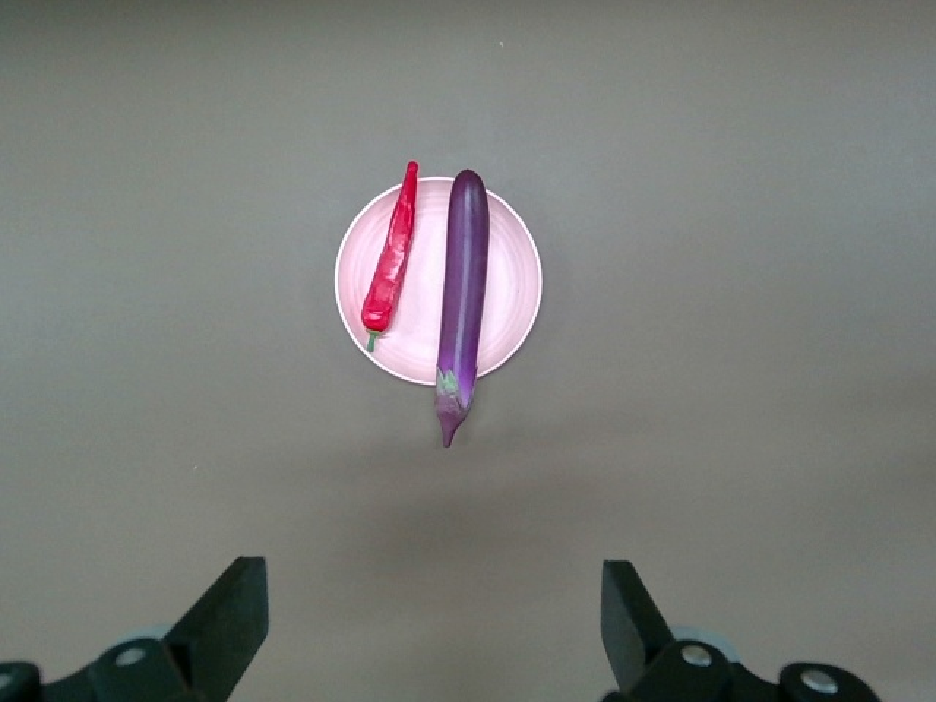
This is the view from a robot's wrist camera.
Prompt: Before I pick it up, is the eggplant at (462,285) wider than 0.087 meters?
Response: Nope.

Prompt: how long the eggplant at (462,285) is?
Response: 0.242 meters or so.

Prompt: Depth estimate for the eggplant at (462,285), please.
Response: Maybe 0.498 meters.

